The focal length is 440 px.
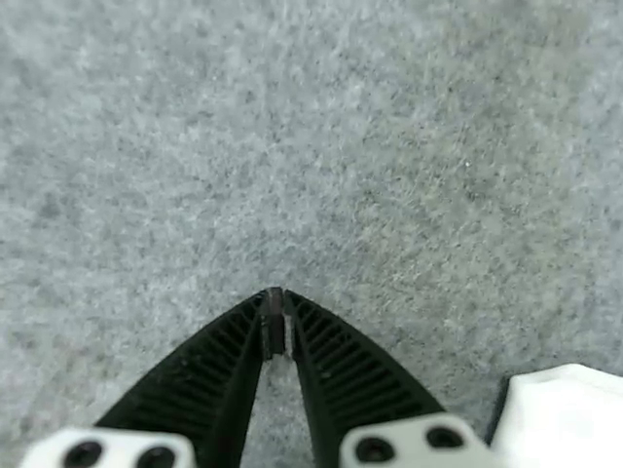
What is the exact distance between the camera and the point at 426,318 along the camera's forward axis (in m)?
0.132

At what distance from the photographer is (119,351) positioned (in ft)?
0.390

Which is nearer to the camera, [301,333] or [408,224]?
[301,333]

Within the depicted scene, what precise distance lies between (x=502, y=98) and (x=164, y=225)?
0.334 feet

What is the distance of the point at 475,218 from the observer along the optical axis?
13.1cm

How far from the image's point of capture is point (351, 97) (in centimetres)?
12.0

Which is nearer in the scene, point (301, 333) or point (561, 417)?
point (301, 333)

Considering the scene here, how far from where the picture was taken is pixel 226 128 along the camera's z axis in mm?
115

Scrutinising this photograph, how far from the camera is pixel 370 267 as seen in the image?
12.7 cm

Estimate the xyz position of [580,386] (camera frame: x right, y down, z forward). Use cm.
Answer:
(8.7, 4.9, 13.8)

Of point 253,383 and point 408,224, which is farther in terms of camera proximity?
point 408,224

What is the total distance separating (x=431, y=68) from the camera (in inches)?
4.87

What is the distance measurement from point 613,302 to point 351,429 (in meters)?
0.112

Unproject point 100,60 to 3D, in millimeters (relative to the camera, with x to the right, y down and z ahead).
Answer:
(-48, -41, 108)

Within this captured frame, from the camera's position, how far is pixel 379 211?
0.126m

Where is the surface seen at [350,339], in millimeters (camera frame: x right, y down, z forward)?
(12, 26, 103)

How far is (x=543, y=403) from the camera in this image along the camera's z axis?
5.35 inches

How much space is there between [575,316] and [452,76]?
0.085 meters

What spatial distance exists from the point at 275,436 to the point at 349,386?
53 millimetres

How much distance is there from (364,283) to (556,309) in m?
0.064

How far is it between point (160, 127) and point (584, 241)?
130 millimetres
